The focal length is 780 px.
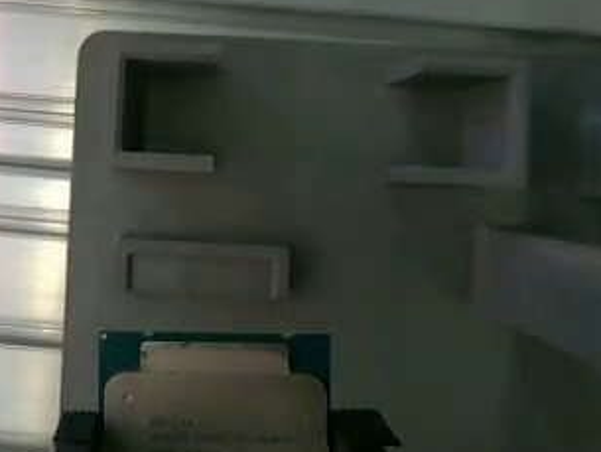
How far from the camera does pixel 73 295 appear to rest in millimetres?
264

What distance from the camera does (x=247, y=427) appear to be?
155 mm

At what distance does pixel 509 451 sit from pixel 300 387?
6.29 inches

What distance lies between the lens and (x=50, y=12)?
0.857 feet

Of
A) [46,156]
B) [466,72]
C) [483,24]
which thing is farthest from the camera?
[483,24]

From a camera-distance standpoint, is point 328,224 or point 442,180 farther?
point 328,224

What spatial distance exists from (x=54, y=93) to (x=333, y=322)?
0.126 meters

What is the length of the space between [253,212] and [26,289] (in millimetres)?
84

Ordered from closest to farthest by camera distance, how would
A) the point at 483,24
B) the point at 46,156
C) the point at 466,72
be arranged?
the point at 466,72
the point at 46,156
the point at 483,24

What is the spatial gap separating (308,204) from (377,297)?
0.131 ft

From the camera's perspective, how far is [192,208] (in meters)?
0.268

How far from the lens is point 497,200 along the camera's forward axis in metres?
0.285

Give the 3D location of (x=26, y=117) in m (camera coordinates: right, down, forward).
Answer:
(-0.096, -0.038, 0.263)

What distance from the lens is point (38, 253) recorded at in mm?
267

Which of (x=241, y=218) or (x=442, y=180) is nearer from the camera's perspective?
(x=442, y=180)

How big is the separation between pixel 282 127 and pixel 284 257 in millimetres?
45

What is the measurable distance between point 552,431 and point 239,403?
6.86 inches

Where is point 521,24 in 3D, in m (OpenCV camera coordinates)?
(0.078, -0.072, 0.287)

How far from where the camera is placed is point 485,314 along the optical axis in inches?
11.10

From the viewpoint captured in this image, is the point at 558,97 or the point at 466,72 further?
the point at 558,97

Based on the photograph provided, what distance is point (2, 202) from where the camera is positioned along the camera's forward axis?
26.5 cm

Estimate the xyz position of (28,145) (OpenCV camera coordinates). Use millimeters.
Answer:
(-95, -28, 264)

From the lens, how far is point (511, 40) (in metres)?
0.288
